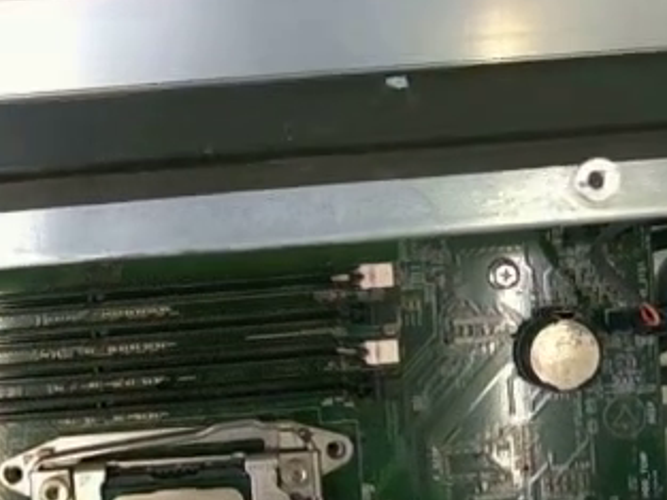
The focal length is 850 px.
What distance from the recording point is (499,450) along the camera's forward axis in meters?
0.254

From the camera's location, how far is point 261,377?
24.2 cm

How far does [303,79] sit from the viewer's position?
0.317 ft

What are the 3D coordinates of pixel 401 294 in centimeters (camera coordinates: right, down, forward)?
(1.9, 1.3, 25.1)

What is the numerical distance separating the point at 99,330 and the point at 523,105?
0.166 meters

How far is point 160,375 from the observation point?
0.237 m

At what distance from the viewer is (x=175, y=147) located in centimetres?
9.4

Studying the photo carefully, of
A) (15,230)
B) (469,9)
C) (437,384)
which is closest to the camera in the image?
(15,230)

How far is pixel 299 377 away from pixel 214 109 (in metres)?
0.157

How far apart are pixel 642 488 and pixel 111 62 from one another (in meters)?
0.207

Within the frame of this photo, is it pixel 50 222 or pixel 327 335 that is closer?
pixel 50 222

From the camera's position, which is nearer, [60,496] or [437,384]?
[60,496]

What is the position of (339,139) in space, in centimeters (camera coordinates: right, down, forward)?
(0.0, -1.2, 9.8)

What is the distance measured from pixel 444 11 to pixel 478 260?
8.5 cm

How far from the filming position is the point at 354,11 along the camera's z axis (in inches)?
11.00

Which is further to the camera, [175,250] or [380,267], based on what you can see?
[380,267]

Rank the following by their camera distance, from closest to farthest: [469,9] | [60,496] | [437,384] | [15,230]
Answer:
[15,230], [60,496], [437,384], [469,9]

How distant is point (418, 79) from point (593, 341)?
17.2cm

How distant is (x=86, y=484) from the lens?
9.01 inches

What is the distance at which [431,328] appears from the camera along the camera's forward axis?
0.252 metres

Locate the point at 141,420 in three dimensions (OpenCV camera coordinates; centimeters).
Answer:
(-5.5, 4.9, 23.7)

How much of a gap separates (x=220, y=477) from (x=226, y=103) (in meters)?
0.163

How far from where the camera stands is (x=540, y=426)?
256 mm
